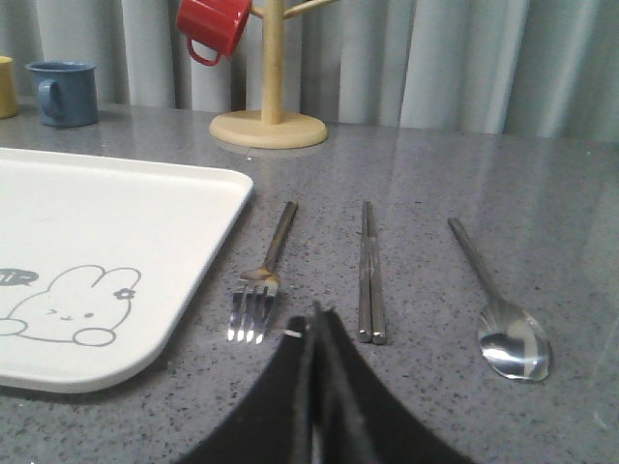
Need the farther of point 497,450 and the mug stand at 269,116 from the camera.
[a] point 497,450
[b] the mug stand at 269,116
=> [b] the mug stand at 269,116
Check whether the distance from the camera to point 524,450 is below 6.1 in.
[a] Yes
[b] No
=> [b] No
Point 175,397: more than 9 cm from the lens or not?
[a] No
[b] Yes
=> [b] Yes
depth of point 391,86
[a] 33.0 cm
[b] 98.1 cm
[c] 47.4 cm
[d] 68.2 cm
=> [d] 68.2 cm
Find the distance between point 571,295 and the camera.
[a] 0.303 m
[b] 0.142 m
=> [a] 0.303 m
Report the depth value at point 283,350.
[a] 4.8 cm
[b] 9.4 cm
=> [b] 9.4 cm
